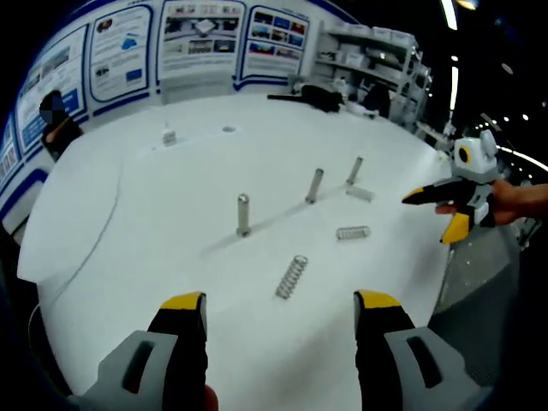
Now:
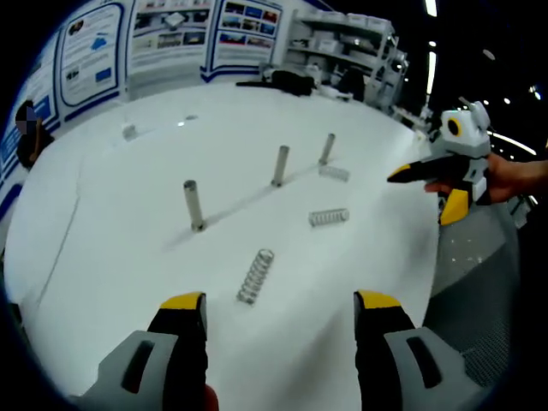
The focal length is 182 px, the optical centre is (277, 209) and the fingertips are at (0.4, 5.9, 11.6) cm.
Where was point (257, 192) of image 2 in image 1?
[293, 207]
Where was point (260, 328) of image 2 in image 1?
[292, 320]
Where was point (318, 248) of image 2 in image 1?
[343, 259]
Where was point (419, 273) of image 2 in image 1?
[425, 286]
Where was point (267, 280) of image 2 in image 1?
[301, 280]
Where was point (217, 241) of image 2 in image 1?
[258, 248]
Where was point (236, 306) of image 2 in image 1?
[273, 301]
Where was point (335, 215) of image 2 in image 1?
[358, 231]
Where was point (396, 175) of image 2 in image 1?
[410, 197]
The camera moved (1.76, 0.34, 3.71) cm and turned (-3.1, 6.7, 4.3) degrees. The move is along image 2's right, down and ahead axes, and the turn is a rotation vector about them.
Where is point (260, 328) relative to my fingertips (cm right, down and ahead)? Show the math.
In image 1: (292, 320)
Lens distortion: too large to triangulate
Depth by eye: about 12.4 cm
Right of the camera: about -1.3 cm
Down from the camera: about 9.6 cm
Offset = (right, down, depth) - fingertips = (-1.3, 9.6, 12.4) - (0.4, 5.9, 11.6) = (-1.7, 3.7, 0.8) cm
If I closed now, would that point be between the fingertips? no
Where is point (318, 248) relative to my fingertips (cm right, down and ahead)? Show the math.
In image 1: (343, 259)
Lens distortion: small
With the camera's turn undone = (343, 259) rotated by (3.1, -6.7, -4.3) degrees = (322, 243)
Disparity in y = 243 - 248 = -5 px, too small to triangulate
Depth by eye: about 18.9 cm
Right of the camera: about 4.5 cm
Down from the camera: about 4.2 cm
Offset = (right, down, depth) - fingertips = (4.5, 4.2, 18.9) - (0.4, 5.9, 11.6) = (4.1, -1.7, 7.3) cm
If I closed now, would that point be between the fingertips? no
